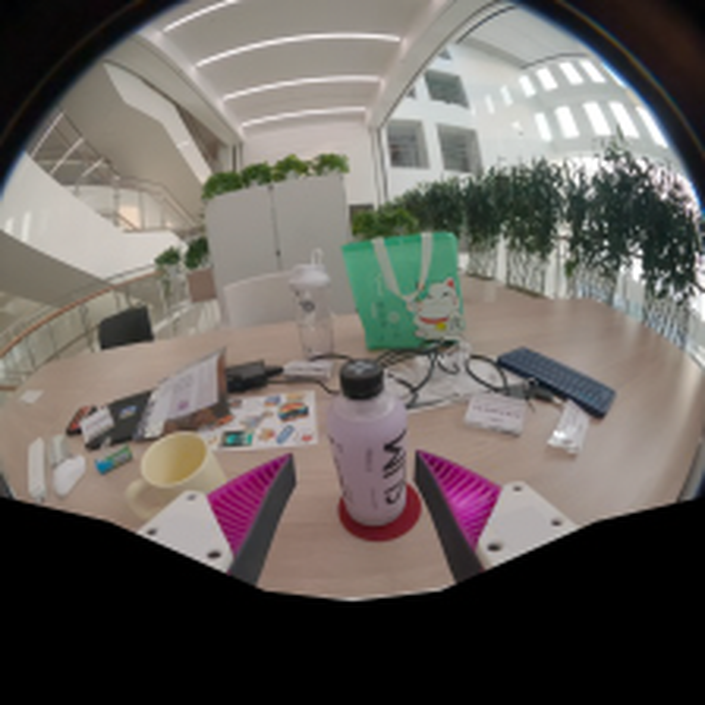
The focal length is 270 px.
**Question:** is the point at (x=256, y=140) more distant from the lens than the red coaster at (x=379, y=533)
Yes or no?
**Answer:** Yes

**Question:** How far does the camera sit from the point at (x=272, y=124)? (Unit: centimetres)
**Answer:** 578

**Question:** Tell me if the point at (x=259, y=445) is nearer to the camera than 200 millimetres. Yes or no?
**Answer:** No

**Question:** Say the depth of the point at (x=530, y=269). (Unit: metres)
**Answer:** 2.52

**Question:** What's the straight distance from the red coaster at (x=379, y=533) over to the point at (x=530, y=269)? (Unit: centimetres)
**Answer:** 321

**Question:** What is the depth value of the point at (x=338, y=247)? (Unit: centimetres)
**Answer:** 275

